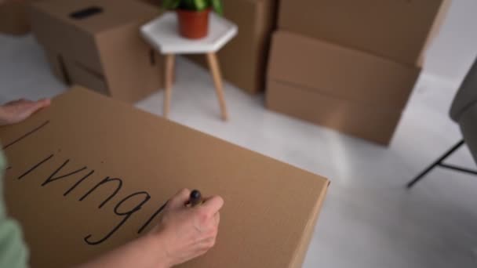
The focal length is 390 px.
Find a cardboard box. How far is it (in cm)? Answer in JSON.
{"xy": [337, 86], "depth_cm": 146.8}
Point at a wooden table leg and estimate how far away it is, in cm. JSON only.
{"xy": [217, 82], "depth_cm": 154.2}
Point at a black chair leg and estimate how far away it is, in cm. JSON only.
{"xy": [435, 164], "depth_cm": 129.8}
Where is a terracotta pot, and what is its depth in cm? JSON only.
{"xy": [193, 23], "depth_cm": 134.0}
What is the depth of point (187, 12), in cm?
131.4
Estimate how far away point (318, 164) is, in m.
1.46
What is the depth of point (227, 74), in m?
1.82
